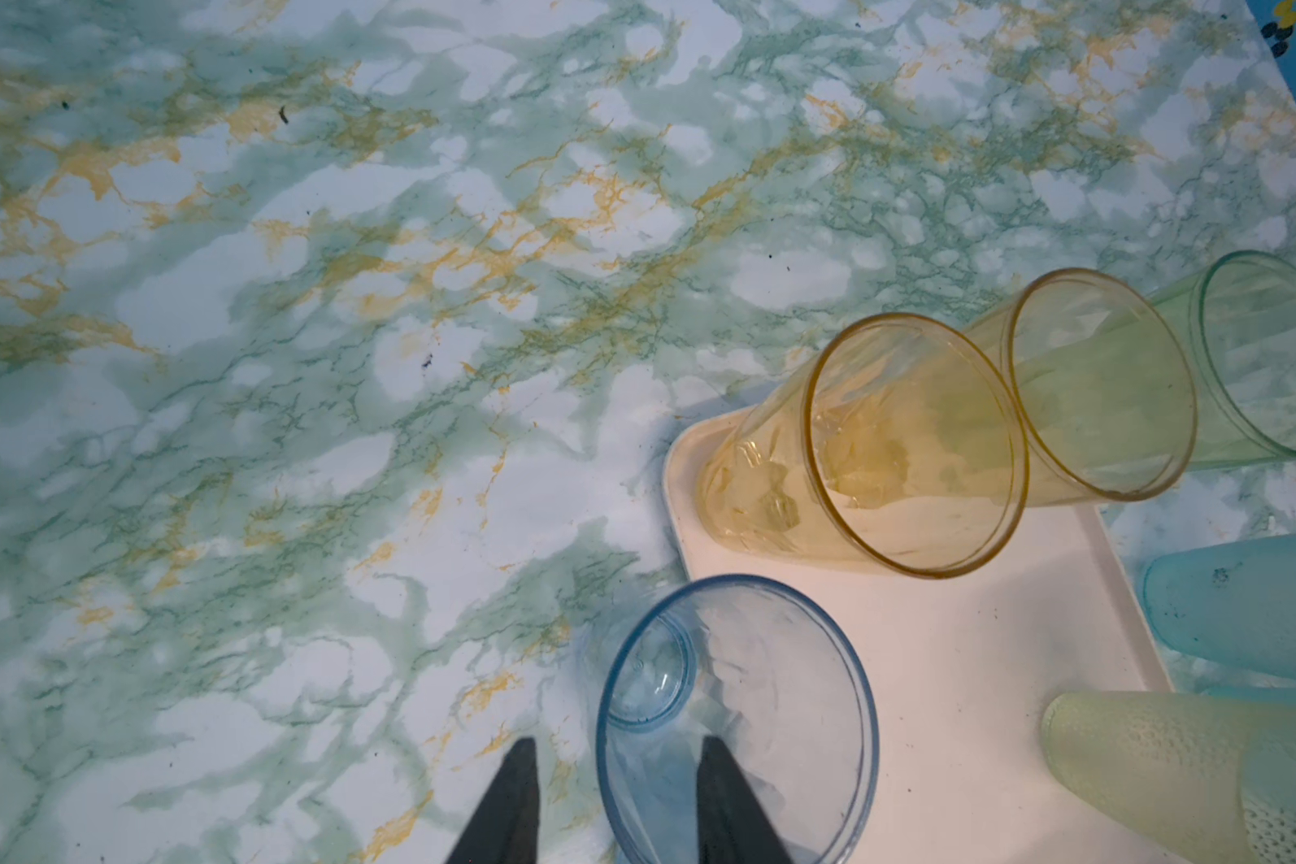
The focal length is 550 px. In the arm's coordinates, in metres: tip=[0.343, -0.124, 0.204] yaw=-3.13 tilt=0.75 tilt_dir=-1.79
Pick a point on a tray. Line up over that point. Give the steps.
Tray: at (990, 861)
Going straight down, the gripper lands at: (529, 665)
Error right in the image ≈ 0.256 m
Error up in the image ≈ -0.103 m
Image right, in the arm's axes = (cos(yaw), sin(yaw)) = (cos(-3.13), sin(-3.13)) = (-1.000, -0.012)
Image up, in the arm's axes = (-sin(yaw), cos(yaw)) = (0.012, -1.000)
Move = error right × image right + error up × image up = 0.256 × (-1.000, -0.012) + (-0.103) × (0.012, -1.000) = (-0.257, 0.100) m
Target = tip + move = (0.343, -0.124) + (-0.257, 0.100) = (0.086, -0.024) m
Distance to move = √((-0.257)² + 0.100²) = 0.276 m
Already lined up (within 0.02 m)? 0.276 ≥ 0.02, so no
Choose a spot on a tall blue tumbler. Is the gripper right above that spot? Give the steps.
Tall blue tumbler: at (1250, 607)
Going straight down, the gripper lands at: (529, 665)
Error right in the image ≈ 0.387 m
Error up in the image ≈ 0.023 m
Image right, in the arm's axes = (cos(yaw), sin(yaw)) = (cos(-3.13), sin(-3.13)) = (-1.000, -0.012)
Image up, in the arm's axes = (-sin(yaw), cos(yaw)) = (0.012, -1.000)
Move = error right × image right + error up × image up = 0.387 × (-1.000, -0.012) + 0.023 × (0.012, -1.000) = (-0.387, -0.028) m
Target = tip + move = (0.343, -0.124) + (-0.387, -0.028) = (-0.044, -0.152) m
Distance to move = √((-0.387)² + (-0.028)²) = 0.388 m
Lined up (within 0.02 m)? 0.388 ≥ 0.02, so no
